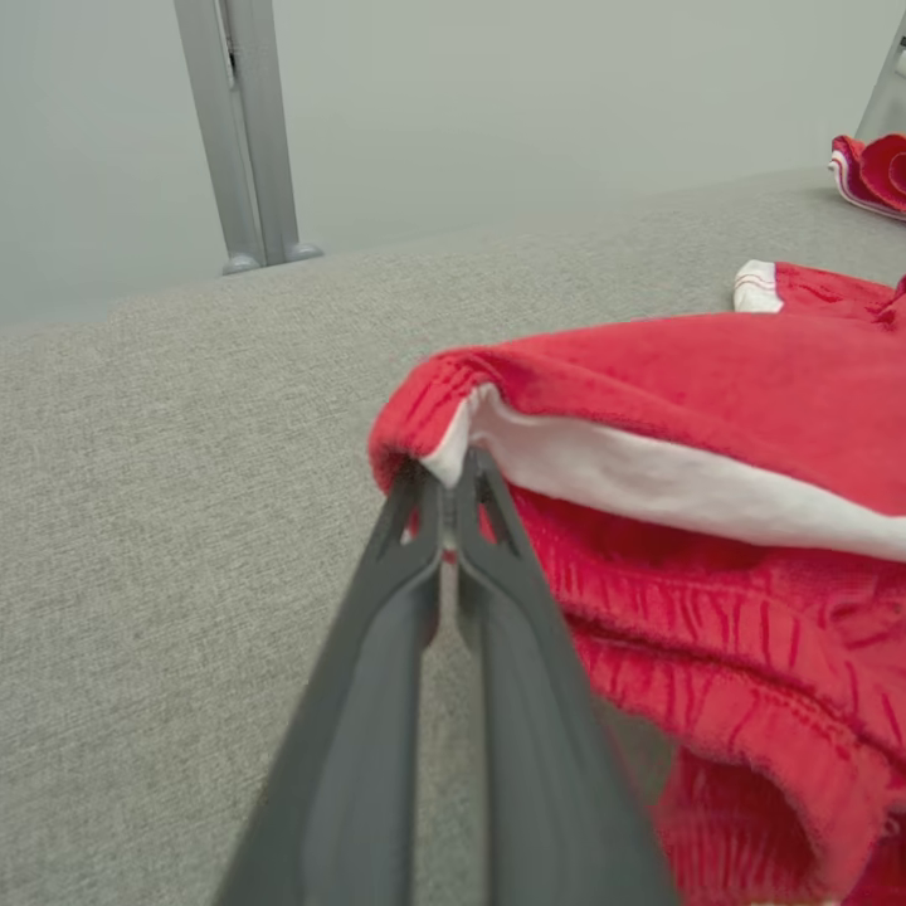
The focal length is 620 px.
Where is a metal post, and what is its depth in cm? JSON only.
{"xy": [257, 125], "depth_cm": 58.2}
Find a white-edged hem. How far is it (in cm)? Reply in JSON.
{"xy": [447, 471], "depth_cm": 9.1}
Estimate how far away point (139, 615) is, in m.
0.17
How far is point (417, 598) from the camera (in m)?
0.08
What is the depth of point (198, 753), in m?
0.14
